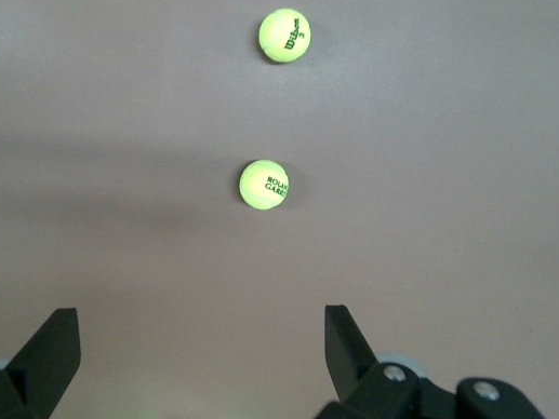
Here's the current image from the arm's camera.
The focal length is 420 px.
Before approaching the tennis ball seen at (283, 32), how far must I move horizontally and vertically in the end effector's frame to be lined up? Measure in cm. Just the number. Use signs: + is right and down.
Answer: 8, -18
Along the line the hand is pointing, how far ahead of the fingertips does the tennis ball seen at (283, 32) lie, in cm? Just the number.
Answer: 39
